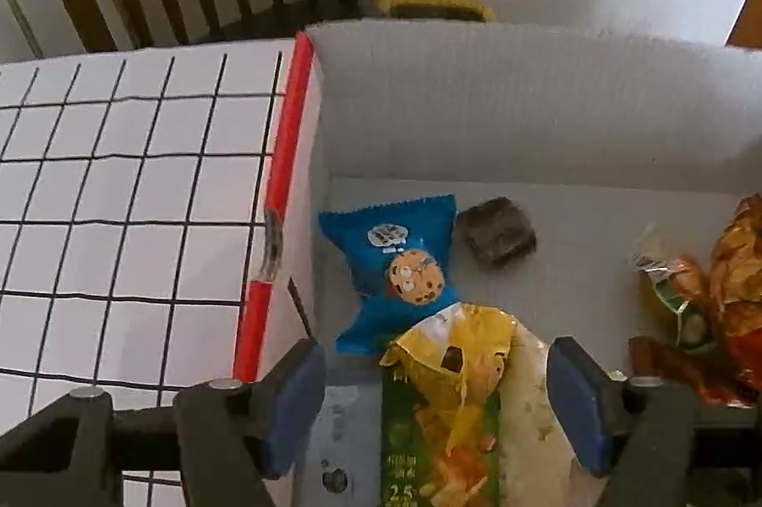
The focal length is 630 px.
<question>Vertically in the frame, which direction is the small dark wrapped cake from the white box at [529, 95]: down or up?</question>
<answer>Down.</answer>
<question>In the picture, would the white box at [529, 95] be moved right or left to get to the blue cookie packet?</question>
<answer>Left.</answer>
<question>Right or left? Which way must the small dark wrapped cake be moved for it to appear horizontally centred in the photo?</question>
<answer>Left.</answer>
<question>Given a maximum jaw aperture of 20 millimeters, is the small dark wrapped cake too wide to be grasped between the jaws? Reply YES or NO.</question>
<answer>YES.</answer>
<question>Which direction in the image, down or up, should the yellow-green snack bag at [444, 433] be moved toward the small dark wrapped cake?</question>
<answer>Up.</answer>
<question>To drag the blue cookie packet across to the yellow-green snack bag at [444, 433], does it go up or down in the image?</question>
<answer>Down.</answer>
